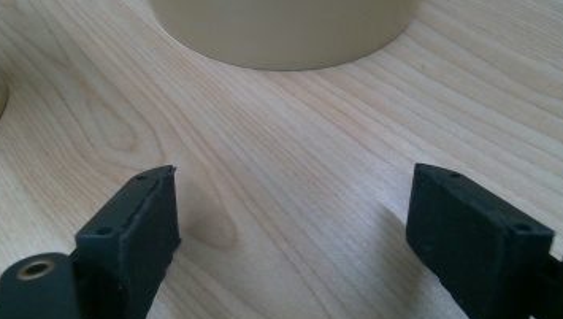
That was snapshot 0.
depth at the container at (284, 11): 116 millimetres
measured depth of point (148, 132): 121 millimetres
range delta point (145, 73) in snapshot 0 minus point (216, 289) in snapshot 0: 40 millimetres
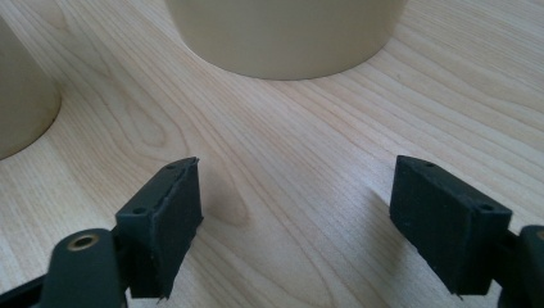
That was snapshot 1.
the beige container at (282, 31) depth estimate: 115 millimetres
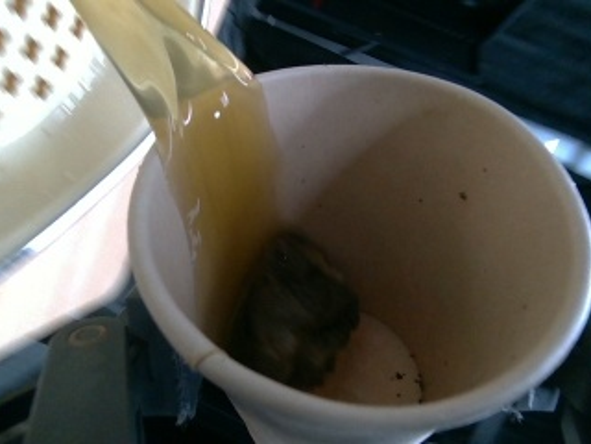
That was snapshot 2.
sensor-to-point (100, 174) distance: 130 millimetres
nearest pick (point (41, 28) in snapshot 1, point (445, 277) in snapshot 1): Point (445, 277) in snapshot 1
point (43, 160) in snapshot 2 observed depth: 122 millimetres
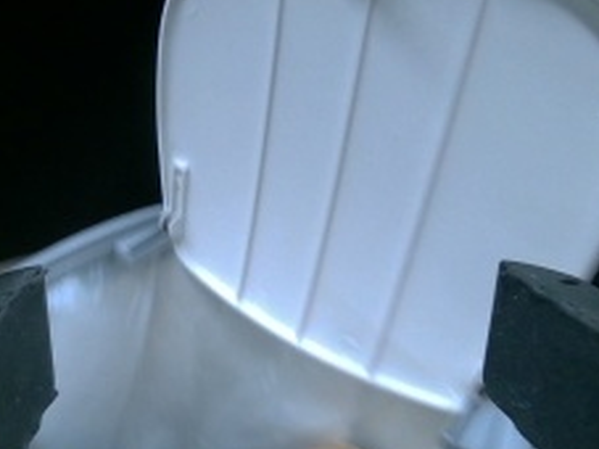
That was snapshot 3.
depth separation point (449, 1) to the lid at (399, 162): 27 millimetres
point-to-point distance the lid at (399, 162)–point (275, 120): 50 millimetres
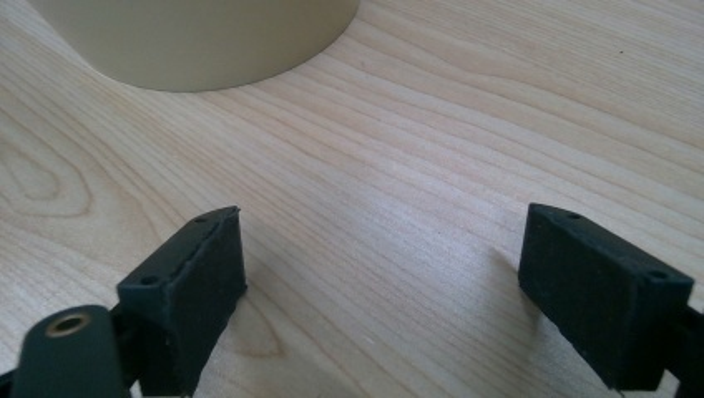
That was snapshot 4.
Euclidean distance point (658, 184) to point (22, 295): 195 millimetres
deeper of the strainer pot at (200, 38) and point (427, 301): The strainer pot at (200, 38)
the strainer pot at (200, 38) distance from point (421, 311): 111 millimetres
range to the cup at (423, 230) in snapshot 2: 115 millimetres
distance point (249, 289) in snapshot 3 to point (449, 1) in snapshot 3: 135 millimetres
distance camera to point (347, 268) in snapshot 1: 94 millimetres
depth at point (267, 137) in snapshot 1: 121 millimetres
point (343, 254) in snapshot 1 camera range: 97 millimetres
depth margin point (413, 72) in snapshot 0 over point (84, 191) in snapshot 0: 32 millimetres
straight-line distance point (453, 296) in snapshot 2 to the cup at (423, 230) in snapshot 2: 20 millimetres
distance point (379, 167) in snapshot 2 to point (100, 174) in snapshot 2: 88 millimetres
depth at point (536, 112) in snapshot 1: 127 millimetres
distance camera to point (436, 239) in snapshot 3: 195 millimetres
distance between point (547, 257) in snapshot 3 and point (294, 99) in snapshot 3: 96 millimetres
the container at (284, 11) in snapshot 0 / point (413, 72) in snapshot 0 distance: 59 millimetres
